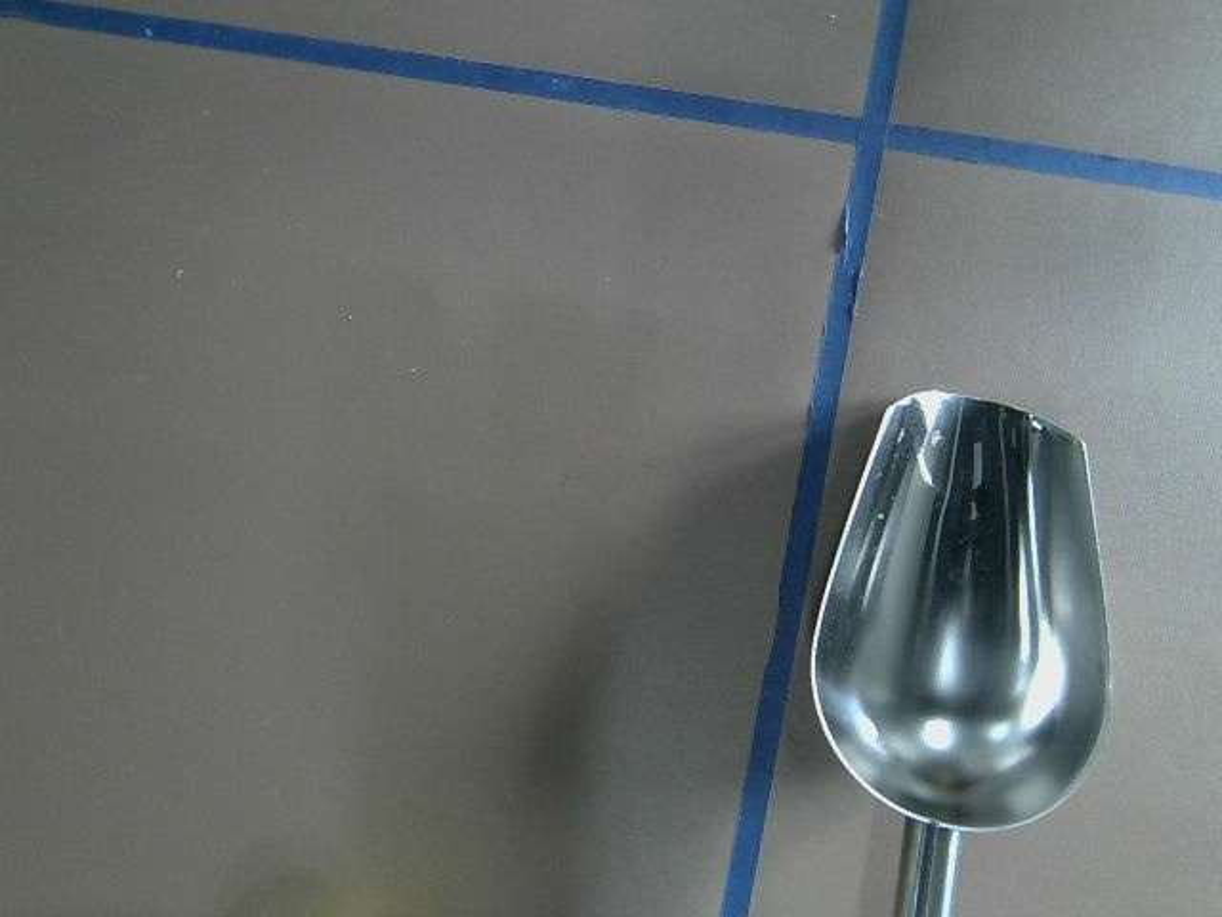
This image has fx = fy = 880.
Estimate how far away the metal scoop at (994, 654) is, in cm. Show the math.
Physical span ≈ 9.9 cm
Edges: (812, 654), (1108, 654)
Apparent span = 1108 − 812 = 296 px
Depth = focal length × physical span ÷ apparent span = 880 × 9.9 ÷ 296 = 29.4 cm
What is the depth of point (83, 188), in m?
0.35
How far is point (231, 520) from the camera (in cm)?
34.6
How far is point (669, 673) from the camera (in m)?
0.34
